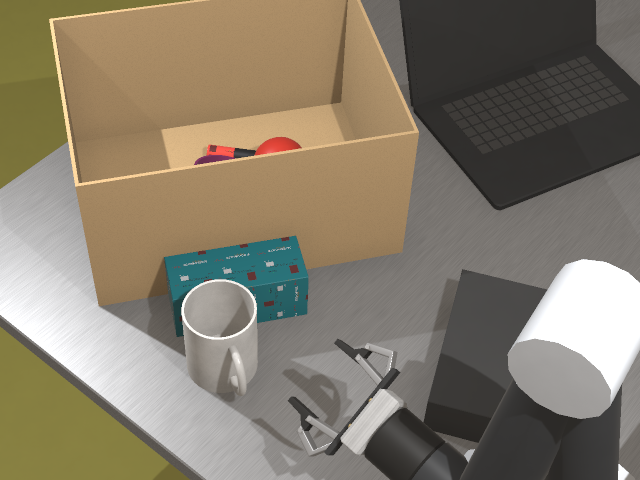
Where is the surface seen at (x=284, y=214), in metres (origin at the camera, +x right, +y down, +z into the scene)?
(-0.043, -0.031, 1.350)

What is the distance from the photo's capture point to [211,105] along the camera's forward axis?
5.210ft

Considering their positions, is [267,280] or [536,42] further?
[536,42]

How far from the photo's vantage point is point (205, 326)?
1.344 meters

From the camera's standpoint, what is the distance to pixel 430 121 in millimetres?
1615

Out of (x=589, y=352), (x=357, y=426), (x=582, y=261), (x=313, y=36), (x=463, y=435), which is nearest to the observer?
(x=589, y=352)

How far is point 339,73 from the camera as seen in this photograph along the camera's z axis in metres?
1.604

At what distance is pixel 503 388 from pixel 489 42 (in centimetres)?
60.5

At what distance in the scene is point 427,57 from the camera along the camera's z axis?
1611 mm

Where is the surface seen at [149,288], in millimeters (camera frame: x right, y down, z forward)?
(-214, 61, 1392)

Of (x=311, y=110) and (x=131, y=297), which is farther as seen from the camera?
(x=311, y=110)

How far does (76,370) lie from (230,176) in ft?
0.993

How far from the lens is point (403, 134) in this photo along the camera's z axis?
4.256 feet

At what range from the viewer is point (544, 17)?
1.678 metres

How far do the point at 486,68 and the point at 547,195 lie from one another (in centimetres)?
24.1

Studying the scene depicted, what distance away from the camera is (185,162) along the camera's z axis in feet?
5.109

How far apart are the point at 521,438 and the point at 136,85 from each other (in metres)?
0.805
